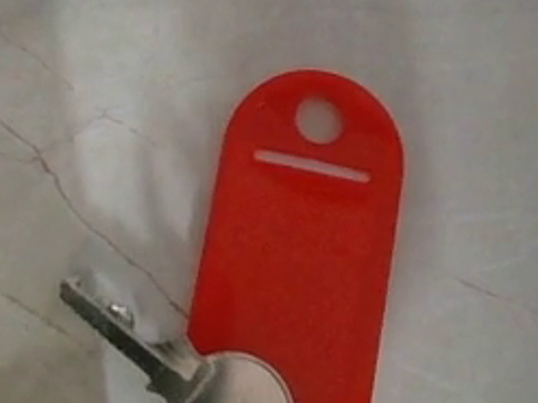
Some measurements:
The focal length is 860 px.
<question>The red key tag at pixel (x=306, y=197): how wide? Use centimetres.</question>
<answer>The span of the red key tag at pixel (x=306, y=197) from edge to edge is 2.2 centimetres.</answer>
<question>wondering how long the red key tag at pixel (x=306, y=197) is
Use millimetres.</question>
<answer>The estimated length of the red key tag at pixel (x=306, y=197) is 37 millimetres.</answer>
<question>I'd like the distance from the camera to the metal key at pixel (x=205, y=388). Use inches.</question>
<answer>The z-distance from the camera to the metal key at pixel (x=205, y=388) is 3.8 inches.</answer>
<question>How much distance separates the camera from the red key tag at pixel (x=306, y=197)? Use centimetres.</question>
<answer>The distance from the camera to the red key tag at pixel (x=306, y=197) is 10.2 centimetres.</answer>
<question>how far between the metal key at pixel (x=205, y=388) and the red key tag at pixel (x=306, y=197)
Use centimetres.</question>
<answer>Straight-line distance, the metal key at pixel (x=205, y=388) to the red key tag at pixel (x=306, y=197): 2.5 centimetres.</answer>
